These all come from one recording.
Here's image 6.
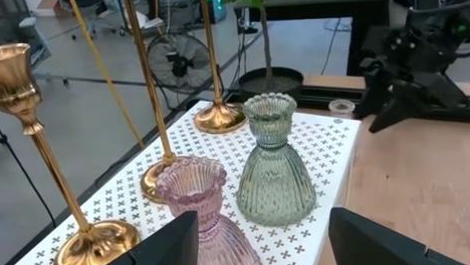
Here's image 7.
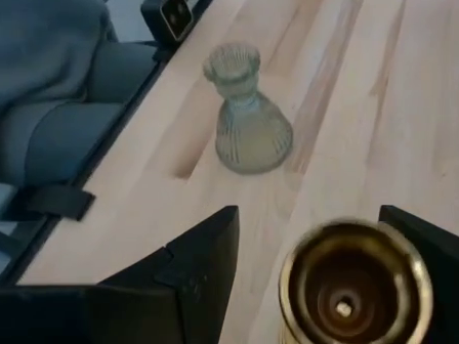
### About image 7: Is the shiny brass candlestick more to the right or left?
right

